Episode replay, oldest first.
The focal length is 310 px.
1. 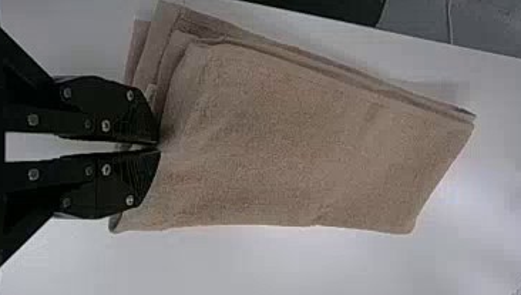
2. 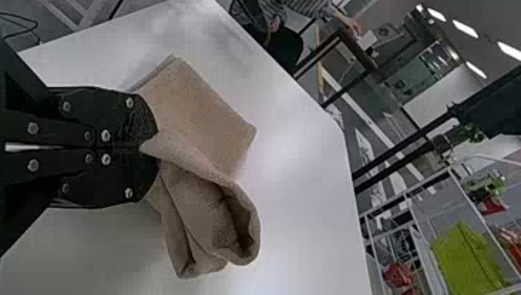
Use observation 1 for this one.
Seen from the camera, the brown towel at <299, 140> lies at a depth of 29.4cm.
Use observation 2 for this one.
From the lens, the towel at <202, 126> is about 43.1cm away.
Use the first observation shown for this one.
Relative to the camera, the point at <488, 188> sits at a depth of 51.9cm.
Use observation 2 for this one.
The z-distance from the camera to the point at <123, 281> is 24.8cm.
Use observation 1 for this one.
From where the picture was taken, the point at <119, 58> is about 22.3cm away.
